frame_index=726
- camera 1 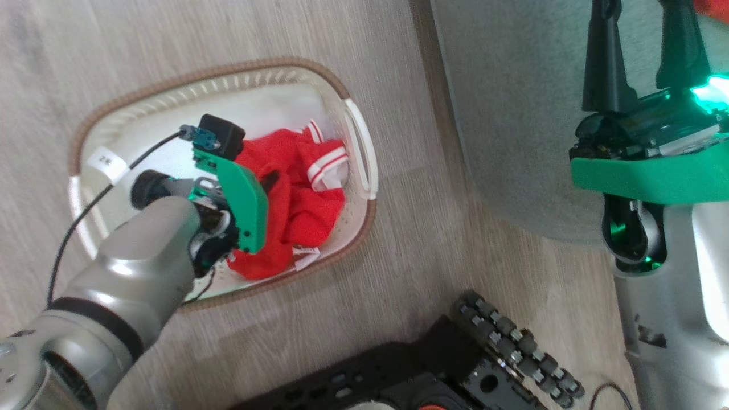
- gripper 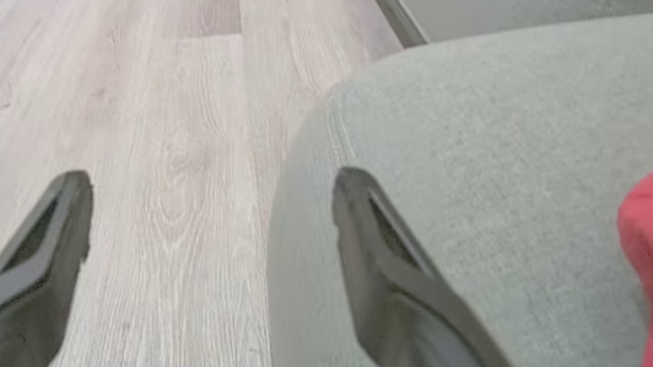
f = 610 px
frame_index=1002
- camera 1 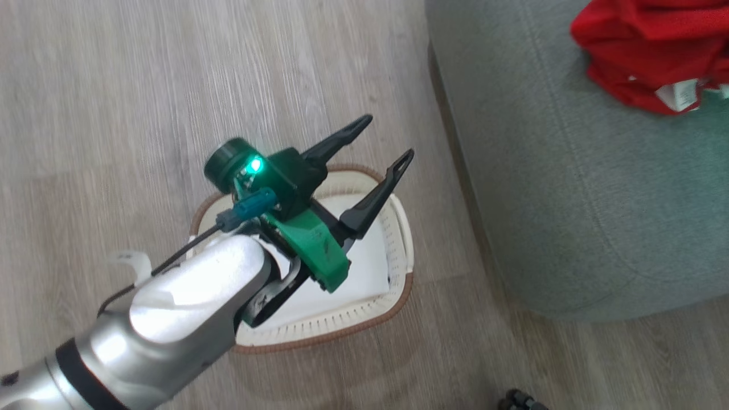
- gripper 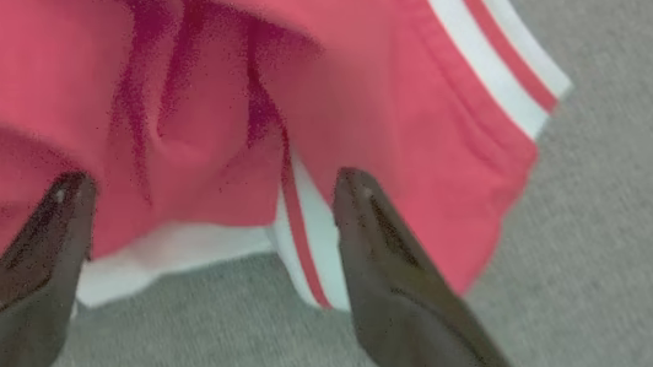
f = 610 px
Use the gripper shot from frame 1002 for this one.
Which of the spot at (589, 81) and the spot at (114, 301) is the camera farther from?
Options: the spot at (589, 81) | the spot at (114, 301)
the spot at (589, 81)
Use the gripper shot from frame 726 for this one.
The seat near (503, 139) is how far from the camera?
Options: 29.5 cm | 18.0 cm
29.5 cm
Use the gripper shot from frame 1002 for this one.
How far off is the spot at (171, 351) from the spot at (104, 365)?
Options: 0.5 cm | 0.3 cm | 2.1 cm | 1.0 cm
2.1 cm
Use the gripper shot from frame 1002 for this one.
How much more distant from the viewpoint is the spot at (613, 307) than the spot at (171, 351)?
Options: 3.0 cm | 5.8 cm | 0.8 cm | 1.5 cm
5.8 cm
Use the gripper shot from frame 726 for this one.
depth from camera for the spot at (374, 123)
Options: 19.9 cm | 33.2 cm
33.2 cm
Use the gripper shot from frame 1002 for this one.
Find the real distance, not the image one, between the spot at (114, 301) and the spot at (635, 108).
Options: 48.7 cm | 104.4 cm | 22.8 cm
22.8 cm
